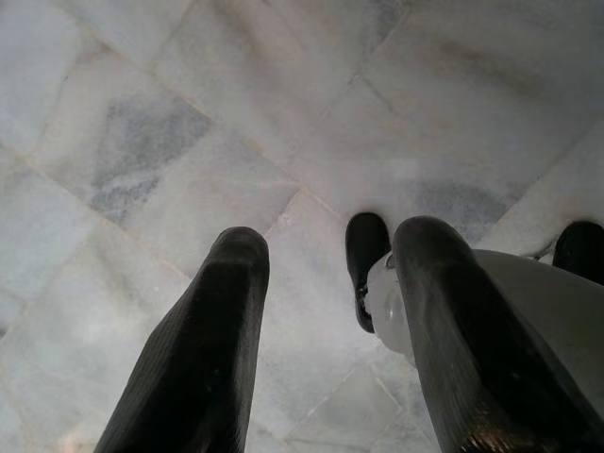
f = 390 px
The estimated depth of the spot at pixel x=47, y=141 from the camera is 26.5 inches.
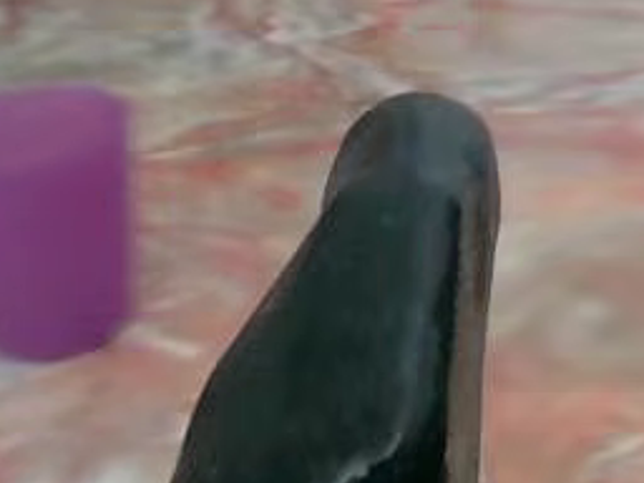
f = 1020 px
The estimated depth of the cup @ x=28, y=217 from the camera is 13.8 inches.
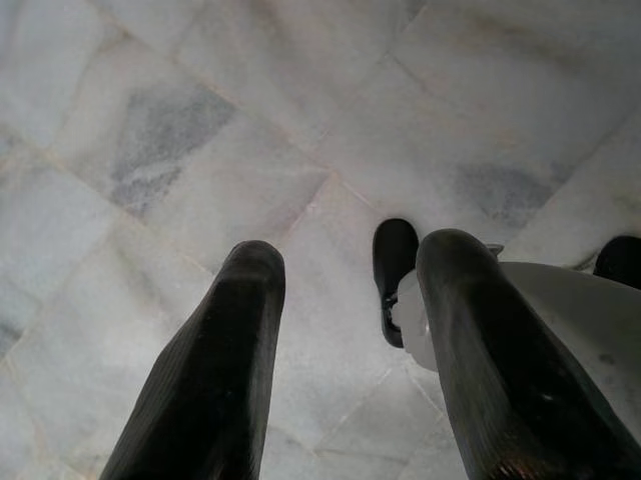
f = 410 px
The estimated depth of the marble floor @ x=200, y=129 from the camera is 26.0 inches.
